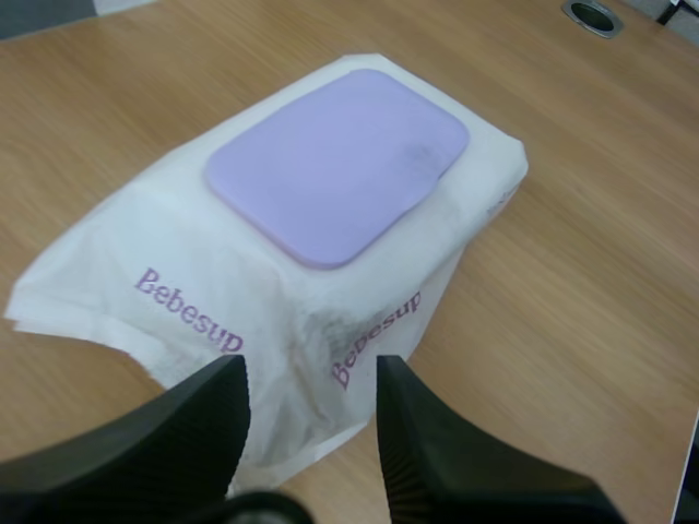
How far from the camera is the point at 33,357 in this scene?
0.181 m

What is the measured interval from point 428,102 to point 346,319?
0.120 m

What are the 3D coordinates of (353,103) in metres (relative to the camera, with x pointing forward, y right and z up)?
(0.192, -0.002, 0.072)

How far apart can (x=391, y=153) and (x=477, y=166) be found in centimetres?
4.5

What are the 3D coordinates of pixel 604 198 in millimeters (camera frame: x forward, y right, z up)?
(325, 191, 49)

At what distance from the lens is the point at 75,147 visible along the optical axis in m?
0.237

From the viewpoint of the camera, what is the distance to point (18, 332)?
0.184m

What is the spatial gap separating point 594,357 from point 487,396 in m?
0.078

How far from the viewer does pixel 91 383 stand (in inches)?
7.13

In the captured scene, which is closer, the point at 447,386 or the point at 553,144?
the point at 447,386

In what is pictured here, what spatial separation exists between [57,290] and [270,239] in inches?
3.19

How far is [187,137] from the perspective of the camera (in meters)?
0.259

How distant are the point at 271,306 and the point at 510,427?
0.484ft

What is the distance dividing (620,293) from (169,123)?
31.0 cm

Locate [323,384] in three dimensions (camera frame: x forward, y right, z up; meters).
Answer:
(0.148, -0.012, -0.043)

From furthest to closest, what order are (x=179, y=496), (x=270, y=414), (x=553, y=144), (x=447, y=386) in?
1. (x=553, y=144)
2. (x=447, y=386)
3. (x=270, y=414)
4. (x=179, y=496)

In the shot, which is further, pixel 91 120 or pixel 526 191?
pixel 526 191

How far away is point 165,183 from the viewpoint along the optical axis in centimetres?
15.6

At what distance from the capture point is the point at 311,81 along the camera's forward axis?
202mm

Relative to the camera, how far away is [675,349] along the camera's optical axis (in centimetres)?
26.5

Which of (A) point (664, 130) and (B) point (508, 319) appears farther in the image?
(A) point (664, 130)

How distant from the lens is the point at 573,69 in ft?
1.372

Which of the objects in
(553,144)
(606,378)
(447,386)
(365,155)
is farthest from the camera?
(553,144)
